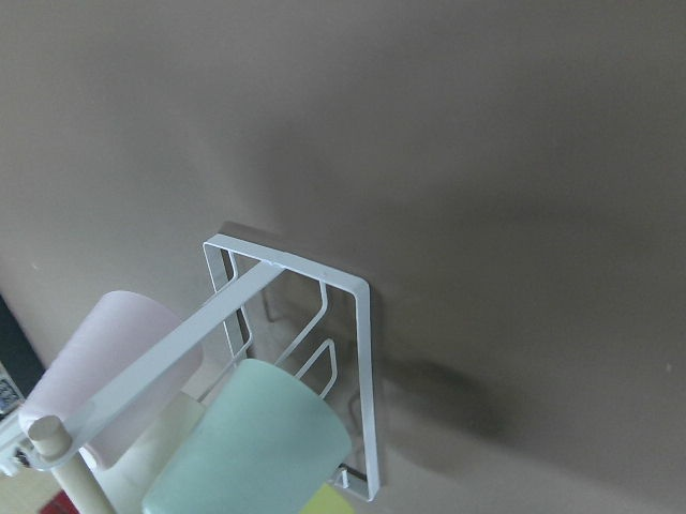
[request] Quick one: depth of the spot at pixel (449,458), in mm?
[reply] I'd estimate 352 millimetres.
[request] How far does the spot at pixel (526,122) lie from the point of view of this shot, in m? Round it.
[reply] Somewhere near 0.21 metres.
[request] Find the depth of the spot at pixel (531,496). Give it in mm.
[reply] It's about 326 millimetres away.
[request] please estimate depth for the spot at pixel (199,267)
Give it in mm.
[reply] The camera is 404 millimetres from the spot at pixel (199,267).
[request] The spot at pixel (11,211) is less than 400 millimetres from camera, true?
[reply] no
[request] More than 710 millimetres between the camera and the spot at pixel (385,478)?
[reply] no
